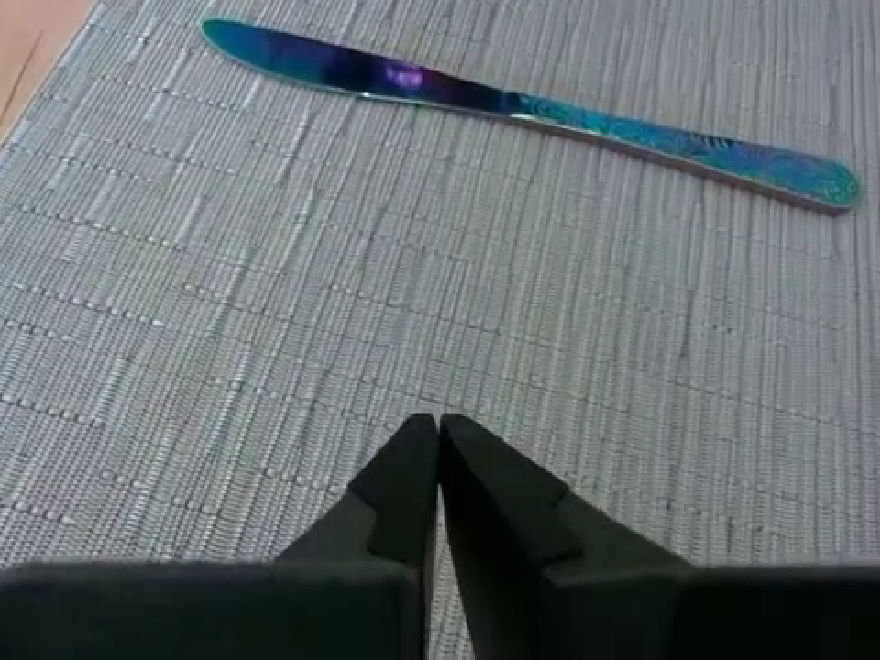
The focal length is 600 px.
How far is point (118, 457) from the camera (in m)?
0.158
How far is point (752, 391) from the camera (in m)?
0.176
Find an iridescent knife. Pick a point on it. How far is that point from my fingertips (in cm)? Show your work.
Where the fingertips would meet: at (439, 440), depth ≈ 11.0 cm
Iridescent knife: at (789, 175), depth ≈ 20.5 cm
Ahead = object depth − fingertip depth = 20.5 − 11.0 = 9.5 cm
Right of the fingertips ≈ 13.1 cm
Down from the fingertips ≈ -7.6 cm
Distance = √(ahead² + right² + down²) = √(9.5² + 13.1² + (-7.6)²) = 17.9 cm
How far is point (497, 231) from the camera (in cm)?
19.2
